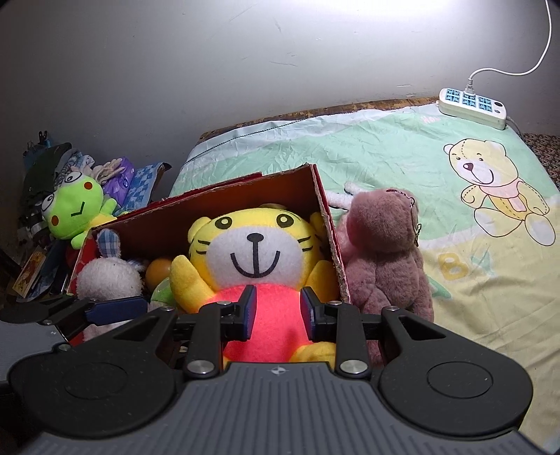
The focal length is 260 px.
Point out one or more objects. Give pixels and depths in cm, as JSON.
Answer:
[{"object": "yellow tiger plush", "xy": [259, 252], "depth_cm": 19.8}, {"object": "red cardboard box", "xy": [224, 200], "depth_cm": 26.2}, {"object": "power strip", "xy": [473, 105], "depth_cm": 40.7}, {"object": "mauve bear plush", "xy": [385, 252], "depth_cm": 20.2}, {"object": "green frog plush", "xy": [77, 210], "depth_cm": 38.0}, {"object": "bed sheet", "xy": [385, 151], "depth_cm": 42.4}]

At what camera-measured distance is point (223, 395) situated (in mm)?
47

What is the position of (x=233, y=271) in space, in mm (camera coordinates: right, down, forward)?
(-35, 33, 193)

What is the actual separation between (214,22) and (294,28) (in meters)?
0.179

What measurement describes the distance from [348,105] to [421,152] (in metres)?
0.244

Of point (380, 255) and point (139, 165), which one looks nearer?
point (380, 255)

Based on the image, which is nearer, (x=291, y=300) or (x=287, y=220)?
(x=291, y=300)

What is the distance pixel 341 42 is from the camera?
1.512 ft

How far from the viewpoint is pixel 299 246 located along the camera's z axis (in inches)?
8.10

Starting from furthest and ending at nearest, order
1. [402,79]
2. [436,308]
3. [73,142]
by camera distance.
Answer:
[73,142], [402,79], [436,308]

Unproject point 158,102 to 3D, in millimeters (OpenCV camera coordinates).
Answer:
(-322, -332, 581)

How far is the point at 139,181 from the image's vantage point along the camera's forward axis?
0.605 metres

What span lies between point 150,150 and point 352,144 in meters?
0.590

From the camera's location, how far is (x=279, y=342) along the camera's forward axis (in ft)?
0.543

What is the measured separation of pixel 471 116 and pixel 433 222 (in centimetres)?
32.7

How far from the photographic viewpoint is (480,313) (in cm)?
21.8

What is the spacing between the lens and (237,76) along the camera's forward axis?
1.766ft

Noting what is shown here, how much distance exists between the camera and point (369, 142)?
1.456ft
